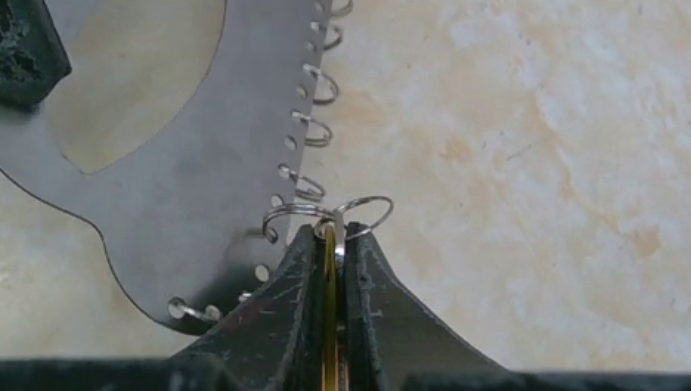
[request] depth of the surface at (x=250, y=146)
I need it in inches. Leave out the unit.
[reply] 6.4
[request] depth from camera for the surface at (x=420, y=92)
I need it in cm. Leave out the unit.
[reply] 27.1
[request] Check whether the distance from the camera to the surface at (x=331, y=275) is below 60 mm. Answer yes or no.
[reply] No.
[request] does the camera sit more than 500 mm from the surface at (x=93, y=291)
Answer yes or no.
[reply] No.
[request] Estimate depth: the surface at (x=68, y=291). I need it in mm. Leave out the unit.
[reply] 207
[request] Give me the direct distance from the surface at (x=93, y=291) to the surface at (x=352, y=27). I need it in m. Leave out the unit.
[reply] 0.142
